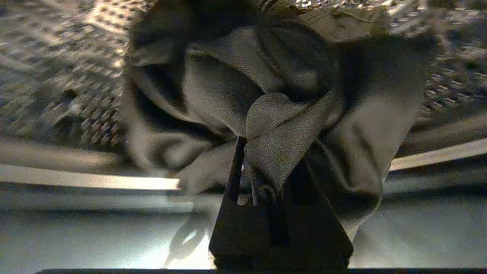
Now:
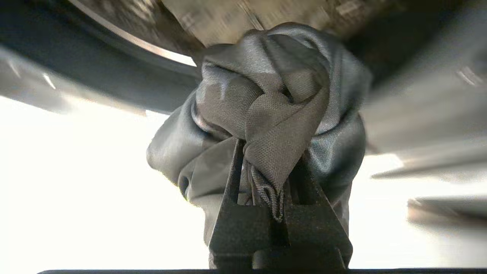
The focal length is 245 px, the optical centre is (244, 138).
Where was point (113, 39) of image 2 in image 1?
[61, 196]
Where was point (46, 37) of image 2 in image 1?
out of view
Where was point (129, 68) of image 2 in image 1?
[100, 230]
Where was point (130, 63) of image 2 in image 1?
[100, 221]
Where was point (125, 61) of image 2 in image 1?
[91, 221]
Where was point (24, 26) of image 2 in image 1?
out of view
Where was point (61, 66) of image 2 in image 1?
out of view
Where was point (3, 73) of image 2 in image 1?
out of view
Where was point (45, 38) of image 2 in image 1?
out of view
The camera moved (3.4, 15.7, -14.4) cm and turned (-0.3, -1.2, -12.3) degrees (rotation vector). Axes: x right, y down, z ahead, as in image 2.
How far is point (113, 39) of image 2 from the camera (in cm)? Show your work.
Same point in image 1: (61, 196)
Lens distortion: small
With the camera's turn undone = (61, 196) rotated by (0.3, 1.2, 12.3) degrees = (61, 155)
Shift in y = 155 - 39 = 116 px
Pixels from centre = 155 - 138 = 17 px
Depth = (focal length * move down - pixels from centre * move ahead) / shift = (245 * 15.7 - 17 * (-14.4)) / 116 = (3846.5 - (-244.8)) / 116 = 4091.3 / 116 = 35.3 cm
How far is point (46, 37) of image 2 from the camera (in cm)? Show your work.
Same point in image 1: out of view, so can't triangulate
Estimated depth ≈ 28.5 cm
